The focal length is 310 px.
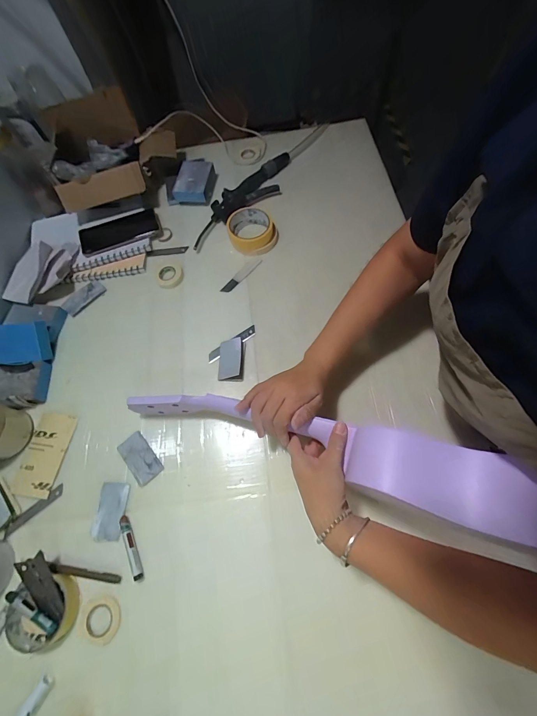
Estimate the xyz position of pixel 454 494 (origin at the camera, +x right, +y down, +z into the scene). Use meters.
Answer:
(0.166, 0.122, 0.277)

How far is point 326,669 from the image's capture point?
37.8 cm

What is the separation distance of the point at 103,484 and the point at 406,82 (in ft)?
6.143

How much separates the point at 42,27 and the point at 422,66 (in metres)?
1.504

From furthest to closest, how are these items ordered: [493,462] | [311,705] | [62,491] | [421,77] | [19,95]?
1. [421,77]
2. [19,95]
3. [62,491]
4. [311,705]
5. [493,462]

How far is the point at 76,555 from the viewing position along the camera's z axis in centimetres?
43.1

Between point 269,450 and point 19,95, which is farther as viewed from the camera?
point 19,95

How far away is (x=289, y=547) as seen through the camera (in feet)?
1.406

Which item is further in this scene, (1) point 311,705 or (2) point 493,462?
(1) point 311,705

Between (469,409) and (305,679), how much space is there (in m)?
0.380

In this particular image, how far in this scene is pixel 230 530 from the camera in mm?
434

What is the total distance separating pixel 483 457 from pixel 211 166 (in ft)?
2.286

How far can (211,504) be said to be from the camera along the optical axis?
44.6 cm

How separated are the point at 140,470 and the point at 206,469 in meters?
0.101

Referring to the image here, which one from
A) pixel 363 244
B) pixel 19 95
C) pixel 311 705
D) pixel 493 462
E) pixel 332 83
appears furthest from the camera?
pixel 332 83

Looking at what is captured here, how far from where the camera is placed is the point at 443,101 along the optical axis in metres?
1.425

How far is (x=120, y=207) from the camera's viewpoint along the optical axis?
2.137 ft

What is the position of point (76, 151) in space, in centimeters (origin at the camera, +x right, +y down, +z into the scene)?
(-41.7, -44.7, 67.3)

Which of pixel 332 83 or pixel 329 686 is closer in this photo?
pixel 329 686

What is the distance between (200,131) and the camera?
70.7 centimetres

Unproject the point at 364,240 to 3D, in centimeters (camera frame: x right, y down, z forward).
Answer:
(27.5, -33.8, 88.9)

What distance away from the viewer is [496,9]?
1295 mm

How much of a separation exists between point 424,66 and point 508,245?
1.750m
